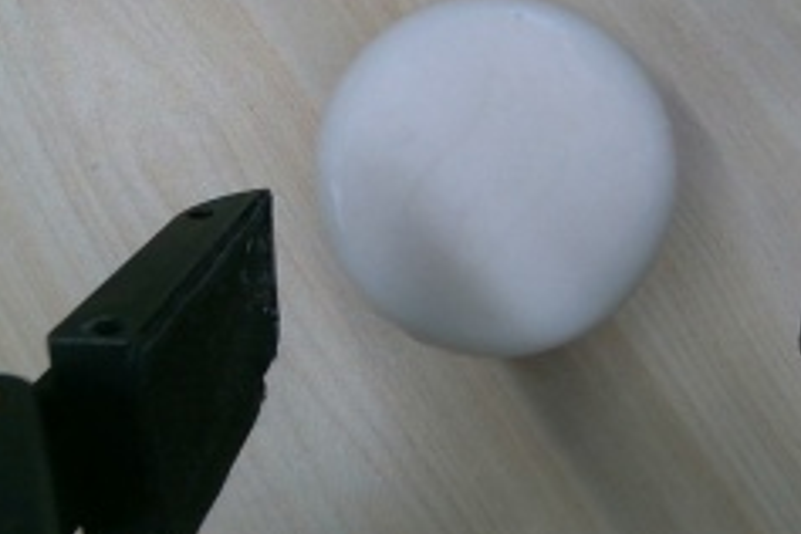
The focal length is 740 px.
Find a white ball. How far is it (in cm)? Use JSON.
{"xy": [498, 190], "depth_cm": 12.5}
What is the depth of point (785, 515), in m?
0.15
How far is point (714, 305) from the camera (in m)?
0.16
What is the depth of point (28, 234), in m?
0.16
